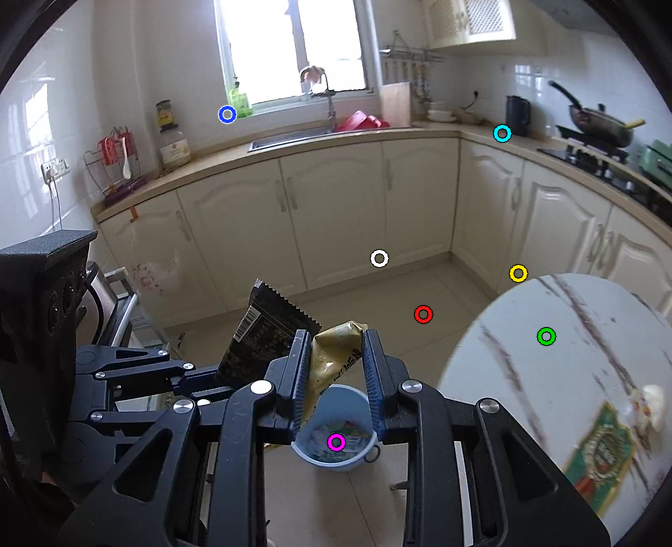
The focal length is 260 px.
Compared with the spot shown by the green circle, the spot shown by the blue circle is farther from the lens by 956 millimetres.
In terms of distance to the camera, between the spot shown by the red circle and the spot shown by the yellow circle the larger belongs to the spot shown by the red circle.
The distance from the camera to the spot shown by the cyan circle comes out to 998 millimetres.
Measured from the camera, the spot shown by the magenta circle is 710 millimetres away.
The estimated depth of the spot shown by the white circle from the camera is 1318 millimetres.
